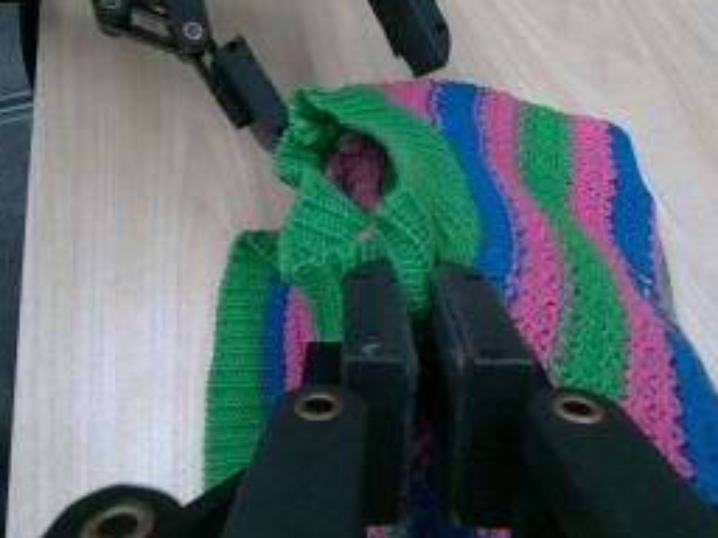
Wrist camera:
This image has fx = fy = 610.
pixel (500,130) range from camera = 0.20 meters
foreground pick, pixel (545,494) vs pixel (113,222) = Pixel (545,494)
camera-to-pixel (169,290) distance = 0.21 meters
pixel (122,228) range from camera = 0.23 meters
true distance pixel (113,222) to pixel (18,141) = 1.29 meters
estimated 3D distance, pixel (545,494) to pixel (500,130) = 0.15 meters
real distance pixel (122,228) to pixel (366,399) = 0.18 meters
